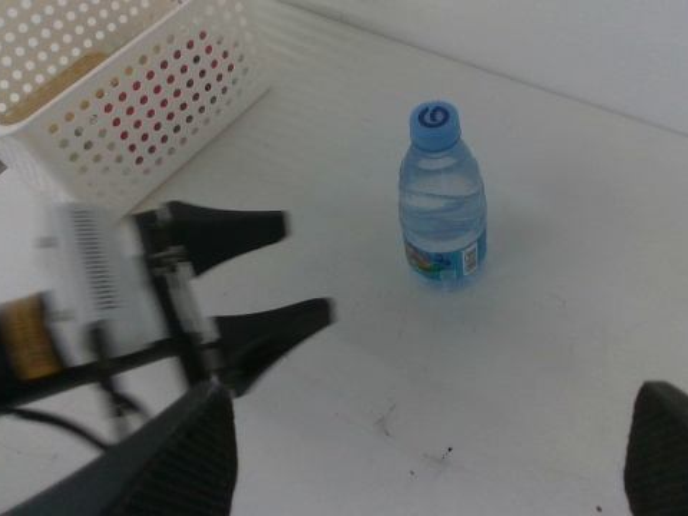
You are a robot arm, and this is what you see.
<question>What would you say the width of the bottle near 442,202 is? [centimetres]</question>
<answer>6</answer>
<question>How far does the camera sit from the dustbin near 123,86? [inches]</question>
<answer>21</answer>
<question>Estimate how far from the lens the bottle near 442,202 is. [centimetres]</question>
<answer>44</answer>
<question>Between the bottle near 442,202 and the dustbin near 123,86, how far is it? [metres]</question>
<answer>0.29</answer>
